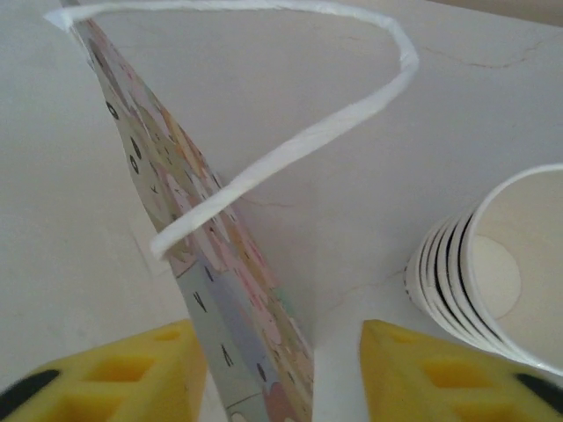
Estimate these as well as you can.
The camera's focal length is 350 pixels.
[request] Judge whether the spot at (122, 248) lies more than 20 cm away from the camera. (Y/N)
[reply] Y
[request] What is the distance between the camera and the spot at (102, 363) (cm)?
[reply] 6.9
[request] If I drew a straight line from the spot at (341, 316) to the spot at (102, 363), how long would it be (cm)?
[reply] 28.5
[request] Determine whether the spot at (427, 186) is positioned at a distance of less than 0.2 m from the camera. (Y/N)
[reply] N
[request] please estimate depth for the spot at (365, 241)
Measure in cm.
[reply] 34.1
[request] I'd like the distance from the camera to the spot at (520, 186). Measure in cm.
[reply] 16.2
